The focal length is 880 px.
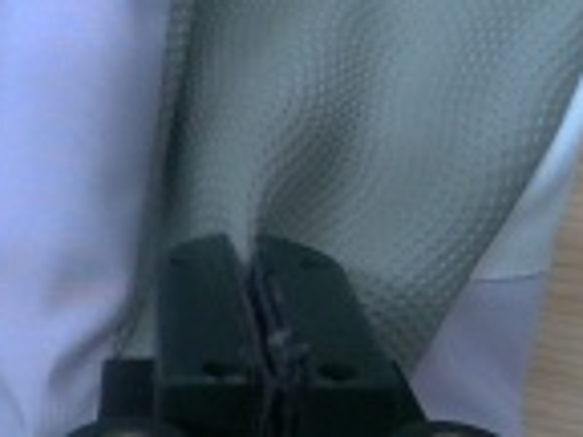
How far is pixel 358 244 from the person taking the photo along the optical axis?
0.121 m

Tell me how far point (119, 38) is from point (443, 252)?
50 millimetres

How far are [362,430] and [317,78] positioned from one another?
0.169ft

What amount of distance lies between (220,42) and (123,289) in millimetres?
36

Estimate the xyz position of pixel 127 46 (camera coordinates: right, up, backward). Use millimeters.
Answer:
(-19, 20, -102)

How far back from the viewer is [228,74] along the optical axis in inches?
4.54

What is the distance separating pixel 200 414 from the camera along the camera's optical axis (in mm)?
76

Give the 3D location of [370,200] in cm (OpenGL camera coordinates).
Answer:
(1.0, 0.2, -12.1)

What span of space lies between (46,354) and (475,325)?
79 mm

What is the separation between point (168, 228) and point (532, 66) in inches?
1.94

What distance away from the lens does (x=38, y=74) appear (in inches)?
4.08

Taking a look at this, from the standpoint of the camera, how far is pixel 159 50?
0.343ft

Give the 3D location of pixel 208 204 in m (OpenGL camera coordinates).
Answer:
(-0.011, 0.002, -0.112)

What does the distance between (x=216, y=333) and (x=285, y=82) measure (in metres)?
0.040

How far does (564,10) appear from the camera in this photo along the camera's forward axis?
115 millimetres

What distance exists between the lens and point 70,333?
10.4 cm

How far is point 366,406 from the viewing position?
7.6cm

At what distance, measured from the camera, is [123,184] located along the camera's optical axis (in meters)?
0.103
